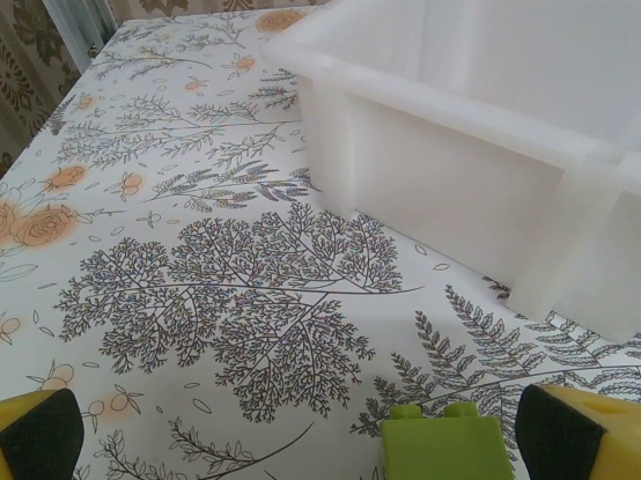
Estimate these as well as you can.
Would the fingertips undershoot the small white rectangular plastic bin at (x=535, y=160) if the gripper advanced 10 cm?
1: Yes
2: No
2
Moving the gripper left: does that take it toward the small square lime green brick at (x=448, y=466)?
1: Yes
2: No
2
Is the tool center point of the end effector to the right of the small white rectangular plastic bin at (x=535, y=160)?
1: Yes
2: No
2
Looking from the small square lime green brick at (x=448, y=466) in the image, is the small white rectangular plastic bin at (x=535, y=160) up or down?
1: down
2: up
2
